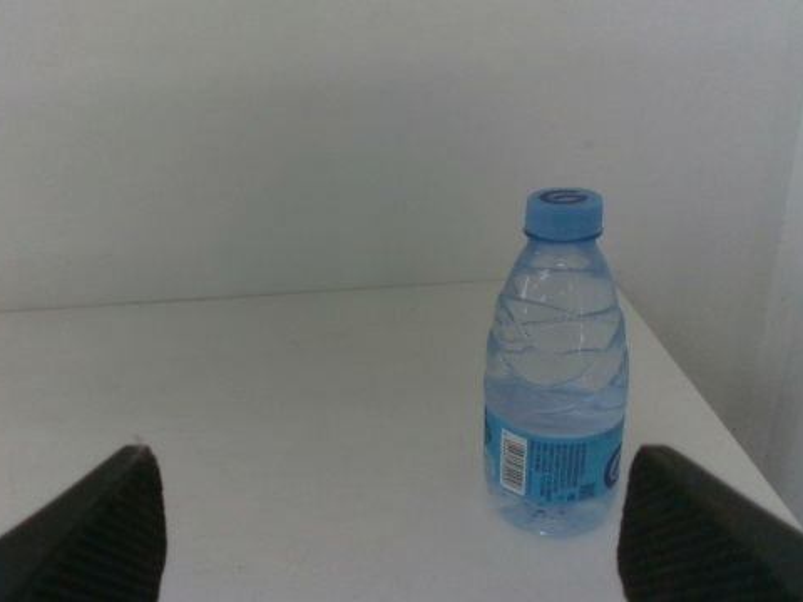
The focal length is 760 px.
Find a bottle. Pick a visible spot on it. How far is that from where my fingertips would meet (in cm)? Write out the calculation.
Where the fingertips would meet: pixel (395, 500), depth ~ 11.9 cm
Bottle: pixel (556, 378), depth ~ 33.7 cm
Forward = object depth - fingertip depth = 33.7 - 11.9 = 21.8 cm
Right of the fingertips ~ 8.4 cm
Down from the fingertips ~ 0.4 cm
Distance = sqrt(forward**2 + right**2 + down**2) = sqrt(21.8**2 + 8.4**2 + 0.4**2) = 23.4 cm
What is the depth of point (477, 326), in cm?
57.3
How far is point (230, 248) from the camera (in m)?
0.641
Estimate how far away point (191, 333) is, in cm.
58.5
